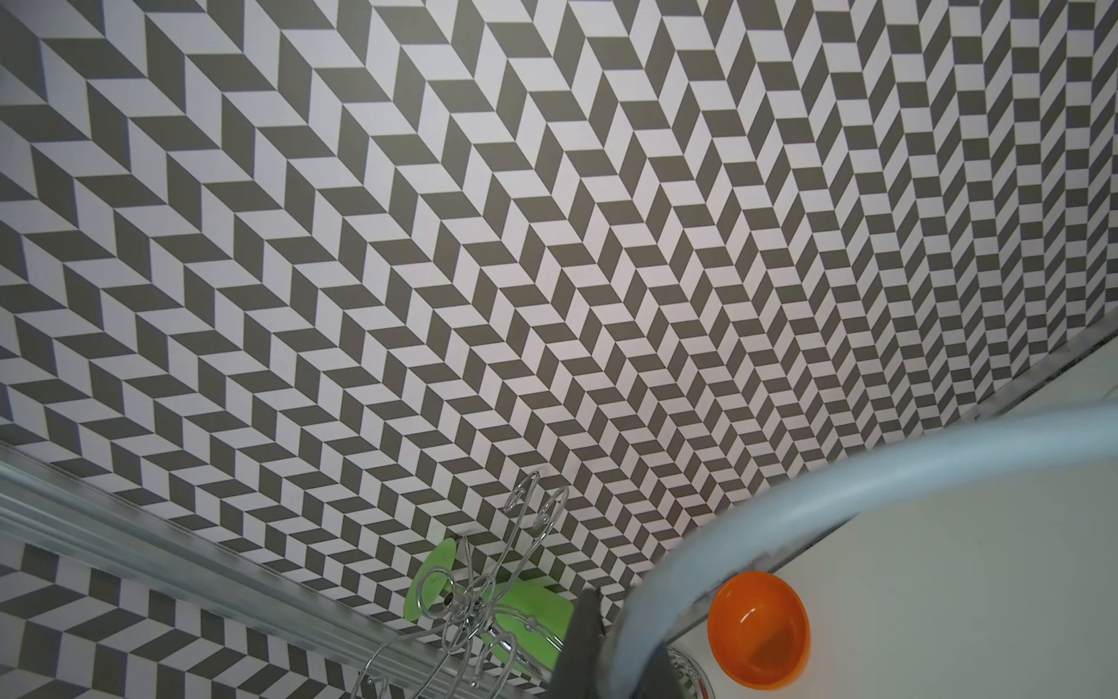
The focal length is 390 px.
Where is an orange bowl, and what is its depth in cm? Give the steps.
Pixel: (759, 632)
Endpoints: (707, 631), (809, 631)
Size in the image = 809 − 707 = 102 px
Real size ≈ 11.0 cm
Distance from the camera = focal length × real size ÷ size in the image = 390 × 11.0 ÷ 102 = 42.1 cm
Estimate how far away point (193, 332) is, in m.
0.271
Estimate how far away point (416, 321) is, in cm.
30.5
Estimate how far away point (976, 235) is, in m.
0.385
